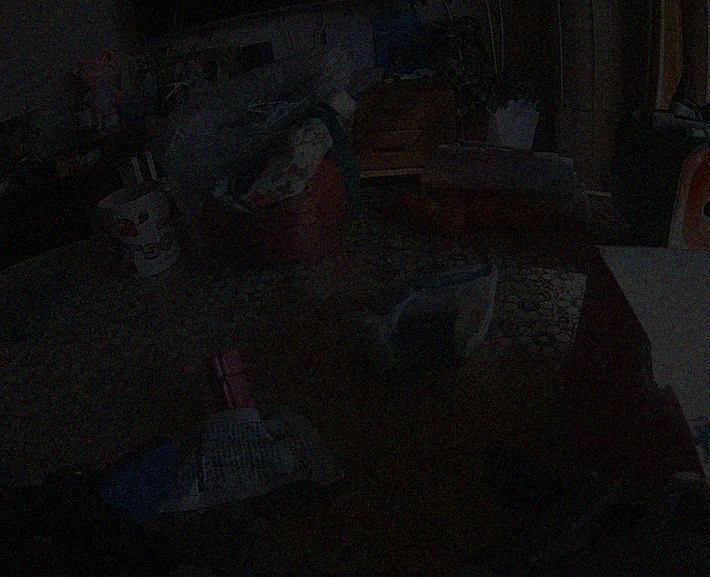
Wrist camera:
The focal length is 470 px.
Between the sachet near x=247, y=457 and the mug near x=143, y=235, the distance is 331 millimetres.
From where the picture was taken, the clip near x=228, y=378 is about 284 millimetres away.
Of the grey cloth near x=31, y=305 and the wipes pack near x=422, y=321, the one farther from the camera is the grey cloth.
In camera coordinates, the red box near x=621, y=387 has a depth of 196 millimetres.
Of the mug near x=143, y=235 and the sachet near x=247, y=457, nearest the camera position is the sachet.
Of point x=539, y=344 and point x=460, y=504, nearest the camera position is point x=460, y=504.
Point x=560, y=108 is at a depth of 1558 millimetres.
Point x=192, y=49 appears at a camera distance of 1765 millimetres.
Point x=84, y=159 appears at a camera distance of 1766 millimetres.
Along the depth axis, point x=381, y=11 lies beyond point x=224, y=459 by 1438 millimetres.
